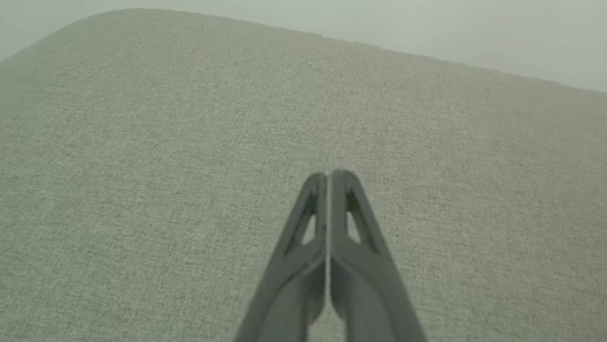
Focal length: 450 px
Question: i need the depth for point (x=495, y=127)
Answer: Point (x=495, y=127) appears at a camera distance of 34.4 centimetres.

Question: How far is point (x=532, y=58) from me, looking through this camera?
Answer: In camera coordinates, point (x=532, y=58) has a depth of 63.0 centimetres.

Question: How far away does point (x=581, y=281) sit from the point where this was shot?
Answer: Relative to the camera, point (x=581, y=281) sits at a depth of 23.3 centimetres.

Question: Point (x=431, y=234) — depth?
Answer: The depth at point (x=431, y=234) is 24.7 centimetres.

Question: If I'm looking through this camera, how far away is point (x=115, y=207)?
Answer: The depth at point (x=115, y=207) is 24.5 centimetres.

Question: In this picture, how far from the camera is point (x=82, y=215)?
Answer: The depth at point (x=82, y=215) is 23.8 centimetres.

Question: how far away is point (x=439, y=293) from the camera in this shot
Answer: From the lens, point (x=439, y=293) is about 22.0 centimetres away.

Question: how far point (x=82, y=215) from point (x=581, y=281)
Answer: From point (x=82, y=215) to point (x=581, y=281) it is 26.8 centimetres.

